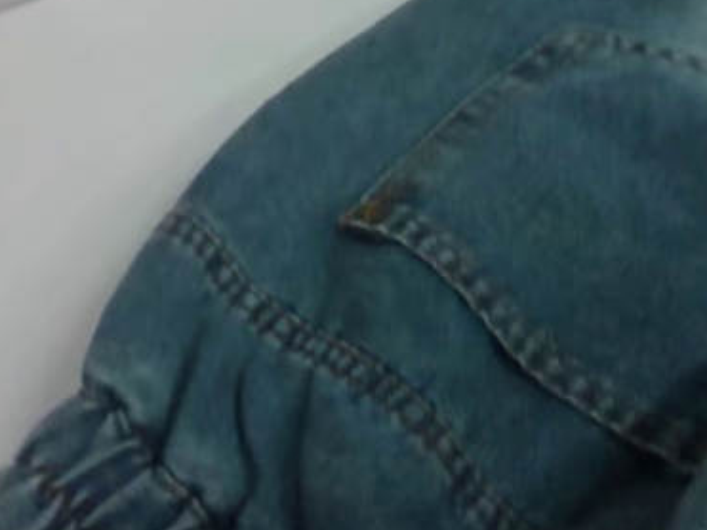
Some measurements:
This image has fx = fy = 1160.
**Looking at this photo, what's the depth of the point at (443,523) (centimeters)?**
25.9 cm from the camera.

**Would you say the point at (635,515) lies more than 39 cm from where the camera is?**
No.

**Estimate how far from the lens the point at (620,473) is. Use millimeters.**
Estimated at 271 mm.

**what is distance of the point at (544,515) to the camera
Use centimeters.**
It's about 26.3 cm away.

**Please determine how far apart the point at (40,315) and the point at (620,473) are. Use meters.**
Looks like 0.145 m.

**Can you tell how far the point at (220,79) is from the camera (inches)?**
Estimated at 13.4 in.

